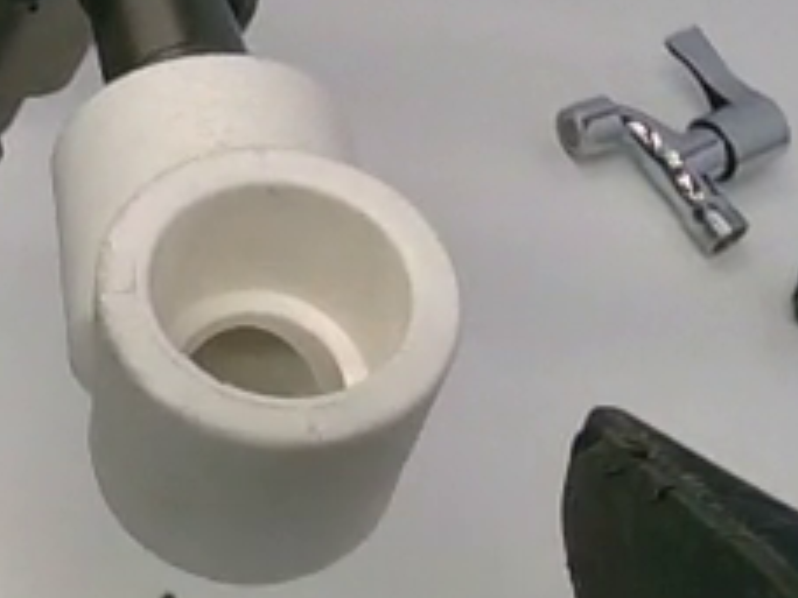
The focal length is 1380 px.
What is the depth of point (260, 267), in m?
0.14
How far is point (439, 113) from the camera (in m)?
0.56
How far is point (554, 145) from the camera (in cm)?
56.1
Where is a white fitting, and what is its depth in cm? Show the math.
Position in the image: (257, 292)
Endpoints: (239, 56), (286, 579)
Size in the image = √((286 - 239)² + (579 - 56)²) = 525 px
Actual size ≈ 5.7 cm
Distance = focal length · actual size / size in the image = 1380 · 5.7 / 525 = 15.0 cm
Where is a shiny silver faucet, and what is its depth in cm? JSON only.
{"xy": [684, 162], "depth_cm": 54.1}
